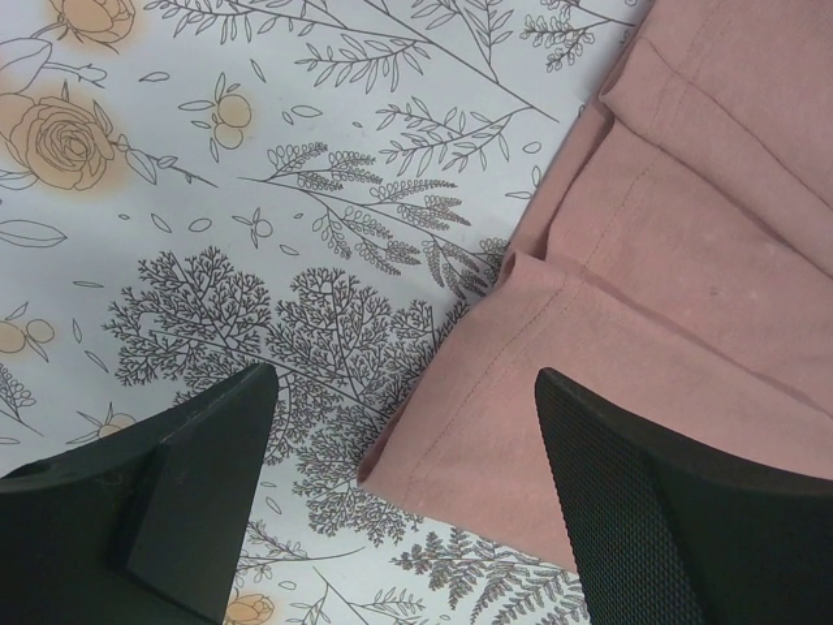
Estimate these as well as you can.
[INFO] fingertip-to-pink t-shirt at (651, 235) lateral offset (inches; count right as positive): 3.5
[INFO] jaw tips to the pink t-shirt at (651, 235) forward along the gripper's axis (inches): 2.3
